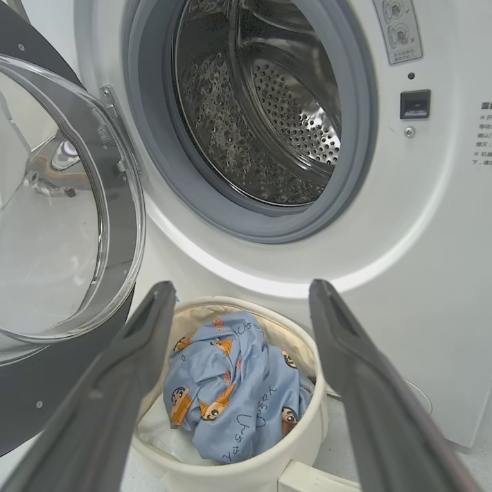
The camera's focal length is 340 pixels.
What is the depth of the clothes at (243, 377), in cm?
39.2
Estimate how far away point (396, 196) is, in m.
0.300
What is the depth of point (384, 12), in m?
0.232
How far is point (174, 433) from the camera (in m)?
0.410
